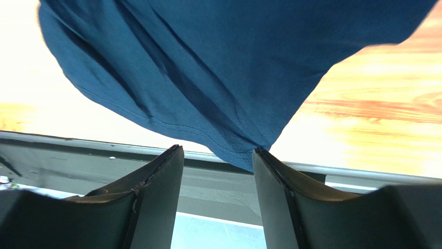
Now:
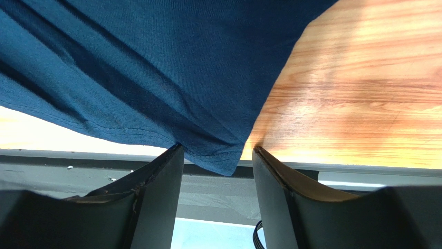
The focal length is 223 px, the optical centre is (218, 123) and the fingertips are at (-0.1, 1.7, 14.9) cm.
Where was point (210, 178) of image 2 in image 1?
[234, 175]
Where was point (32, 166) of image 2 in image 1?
[77, 155]
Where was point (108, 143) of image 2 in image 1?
[161, 136]
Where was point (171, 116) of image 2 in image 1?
[221, 118]
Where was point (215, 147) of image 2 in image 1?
[249, 146]
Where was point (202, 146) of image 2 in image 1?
[239, 145]
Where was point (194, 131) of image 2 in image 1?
[235, 132]
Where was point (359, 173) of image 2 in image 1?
[361, 178]
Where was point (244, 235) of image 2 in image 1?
[252, 237]
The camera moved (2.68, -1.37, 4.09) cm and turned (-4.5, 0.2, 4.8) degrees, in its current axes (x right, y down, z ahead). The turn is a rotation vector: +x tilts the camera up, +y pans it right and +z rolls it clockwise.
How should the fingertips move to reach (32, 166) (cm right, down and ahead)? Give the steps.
In image 1: (77, 155)
Lens distortion: small
With the camera's turn undone = (77, 155) rotated by (4.5, -0.2, -4.8) degrees = (80, 149)
Disparity in x = 80 - 32 = 48 px
Pixels from centre = 80 - 218 = -138 px
Depth = (focal length × move right - pixels from centre × move ahead) / disparity = (223 × 2.68 - (-138) × 4.09) / 48 = (597.64 - (-564.42)) / 48 = 1162.06 / 48 = 24.2 cm
Right of the camera ≈ -20.4 cm
Down from the camera ≈ 4.7 cm
Offset = (right, down, depth) - fingertips = (-20.4, 4.7, 24.2) - (-0.1, 1.7, 14.9) = (-20.3, 3.0, 9.3) cm
Between the fingers? no
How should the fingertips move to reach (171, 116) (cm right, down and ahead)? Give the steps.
In image 1: (221, 118)
Lens distortion: small
With the camera's turn undone = (221, 118) rotated by (4.5, -0.2, -4.8) degrees = (219, 100)
Disparity in x = 219 - 171 = 48 px
Pixels from centre = 219 - 218 = 1 px
Depth = (focal length × move right - pixels from centre × move ahead) / disparity = (223 × 2.68 - 1 × 4.09) / 48 = (597.64 - 4.09) / 48 = 593.55 / 48 = 12.4 cm
Right of the camera = (x - centre x) × depth / focal length = (171 - 218) × 12.4 / 223 = -2.6 cm
Down from the camera = (y - centre y) × depth / focal length = (116 - 123) × 12.4 / 223 = -0.4 cm
Offset = (right, down, depth) - fingertips = (-2.6, -0.4, 12.4) - (-0.1, 1.7, 14.9) = (-2.5, -2.1, -2.5) cm
Between the fingers? no
